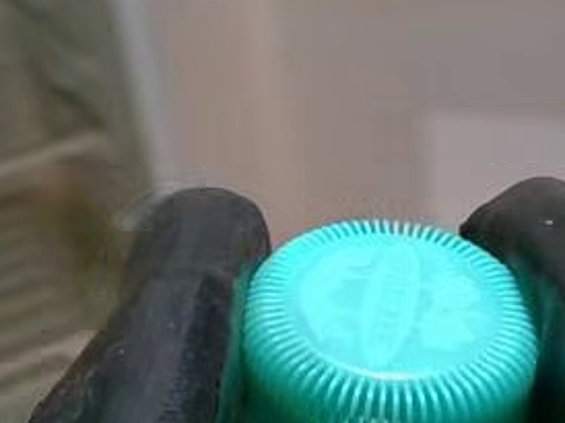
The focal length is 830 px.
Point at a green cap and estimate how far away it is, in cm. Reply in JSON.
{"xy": [390, 333], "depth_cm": 7.6}
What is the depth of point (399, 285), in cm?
8.2
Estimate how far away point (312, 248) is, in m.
0.087
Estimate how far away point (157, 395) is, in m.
0.061
